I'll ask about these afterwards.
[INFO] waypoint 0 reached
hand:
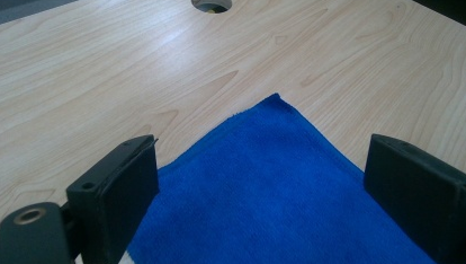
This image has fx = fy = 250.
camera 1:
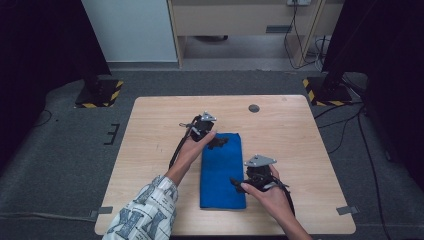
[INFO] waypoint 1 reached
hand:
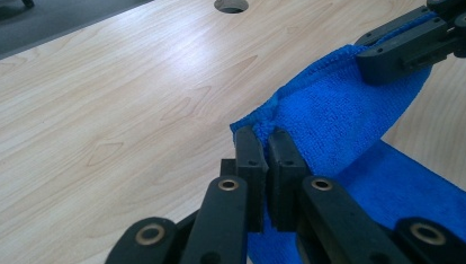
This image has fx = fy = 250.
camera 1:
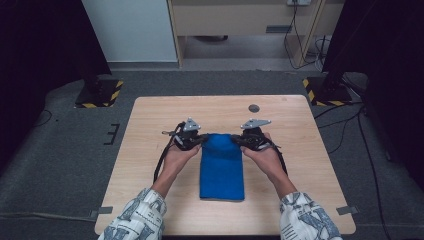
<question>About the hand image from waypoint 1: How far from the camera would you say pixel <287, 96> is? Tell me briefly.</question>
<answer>Estimated at 4.8in.</answer>
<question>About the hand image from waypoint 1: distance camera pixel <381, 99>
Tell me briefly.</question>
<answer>About 5.2in.</answer>
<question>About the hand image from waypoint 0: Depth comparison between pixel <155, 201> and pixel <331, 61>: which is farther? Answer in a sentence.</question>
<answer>That would be pixel <331, 61>.</answer>
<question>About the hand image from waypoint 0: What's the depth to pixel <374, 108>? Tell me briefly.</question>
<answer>Approximately 9.0in.</answer>
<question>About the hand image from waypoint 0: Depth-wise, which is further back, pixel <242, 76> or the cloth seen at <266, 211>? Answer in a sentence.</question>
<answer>Pixel <242, 76> is the farther one.</answer>
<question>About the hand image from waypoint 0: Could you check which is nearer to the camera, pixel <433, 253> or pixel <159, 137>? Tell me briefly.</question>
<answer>Pixel <433, 253>, by the look of it.</answer>
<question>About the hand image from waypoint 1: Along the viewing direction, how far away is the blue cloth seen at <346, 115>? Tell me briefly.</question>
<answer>Looks like 4.8in.</answer>
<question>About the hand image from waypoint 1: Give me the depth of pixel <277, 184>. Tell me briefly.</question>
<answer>3.1in or so.</answer>
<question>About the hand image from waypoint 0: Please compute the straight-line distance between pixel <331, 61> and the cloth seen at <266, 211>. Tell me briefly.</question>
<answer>Somewhere around 7.1in.</answer>
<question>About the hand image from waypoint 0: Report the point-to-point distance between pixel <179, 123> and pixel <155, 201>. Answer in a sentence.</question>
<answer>The distance is about 2.5in.</answer>
